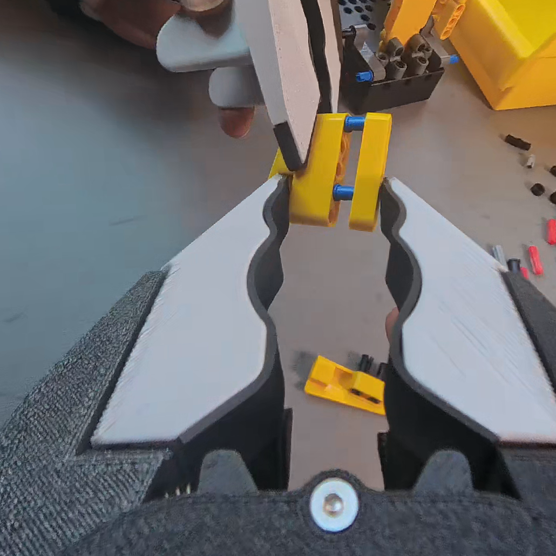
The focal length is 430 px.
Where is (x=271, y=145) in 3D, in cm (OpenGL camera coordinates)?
(-0.3, 7.2, -22.5)

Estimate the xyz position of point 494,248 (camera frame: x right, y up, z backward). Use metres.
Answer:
(0.116, 0.017, -0.218)

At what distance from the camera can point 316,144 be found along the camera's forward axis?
14.6 centimetres

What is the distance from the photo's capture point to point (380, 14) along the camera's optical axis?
0.247 metres

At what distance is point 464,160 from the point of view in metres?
0.244

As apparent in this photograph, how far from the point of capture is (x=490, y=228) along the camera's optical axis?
227 mm

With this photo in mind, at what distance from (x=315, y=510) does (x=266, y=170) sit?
0.183 metres

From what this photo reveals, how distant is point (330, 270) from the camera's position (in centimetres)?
20.2

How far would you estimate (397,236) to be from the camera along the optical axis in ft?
0.343

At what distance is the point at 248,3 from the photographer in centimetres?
13.1

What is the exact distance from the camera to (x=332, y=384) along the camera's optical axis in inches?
6.97

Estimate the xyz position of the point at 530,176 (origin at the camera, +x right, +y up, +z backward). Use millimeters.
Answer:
(158, 64, -248)

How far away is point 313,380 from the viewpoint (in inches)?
6.99
